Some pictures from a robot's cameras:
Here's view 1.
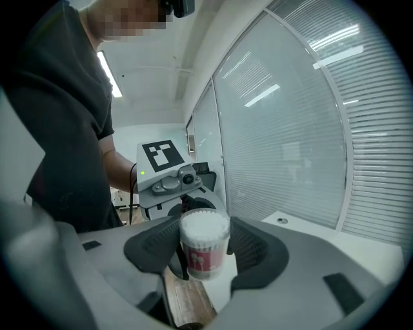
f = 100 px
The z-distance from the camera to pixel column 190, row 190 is 0.15 m.
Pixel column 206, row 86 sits 1.26 m from the camera.
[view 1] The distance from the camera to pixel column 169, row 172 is 0.13 m.
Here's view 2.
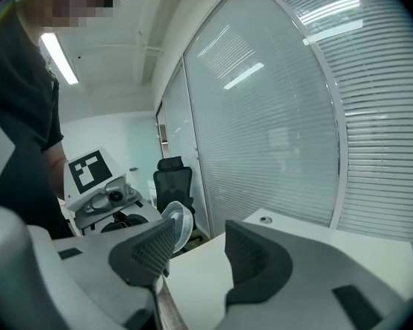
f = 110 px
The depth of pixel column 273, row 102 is 0.46 m.
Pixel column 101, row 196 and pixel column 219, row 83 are 0.88 m apart.
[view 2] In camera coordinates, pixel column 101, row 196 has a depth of 0.12 m.
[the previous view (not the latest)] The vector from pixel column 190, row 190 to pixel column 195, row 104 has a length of 2.11 m.
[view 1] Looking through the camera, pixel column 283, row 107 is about 0.44 m away.
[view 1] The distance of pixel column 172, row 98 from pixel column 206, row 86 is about 1.96 m.
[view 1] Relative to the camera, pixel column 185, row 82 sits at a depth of 2.21 m.
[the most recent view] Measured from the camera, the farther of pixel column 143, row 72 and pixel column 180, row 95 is pixel column 143, row 72.
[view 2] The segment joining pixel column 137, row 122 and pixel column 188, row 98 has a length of 2.09 m.
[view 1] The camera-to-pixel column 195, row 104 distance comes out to 1.79 m.
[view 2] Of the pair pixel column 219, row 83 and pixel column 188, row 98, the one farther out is pixel column 188, row 98.
